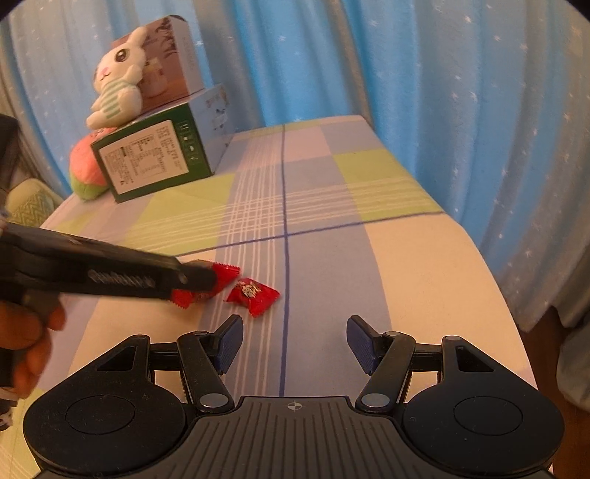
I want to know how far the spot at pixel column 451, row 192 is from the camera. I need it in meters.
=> 0.63 meters
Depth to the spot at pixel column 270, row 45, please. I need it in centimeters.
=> 53 centimeters
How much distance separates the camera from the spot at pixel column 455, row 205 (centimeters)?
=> 64 centimeters
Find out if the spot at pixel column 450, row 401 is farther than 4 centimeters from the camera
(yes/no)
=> yes
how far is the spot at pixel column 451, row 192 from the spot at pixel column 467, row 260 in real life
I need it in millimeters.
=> 526 millimeters
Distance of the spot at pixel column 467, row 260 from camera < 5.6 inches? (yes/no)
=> no
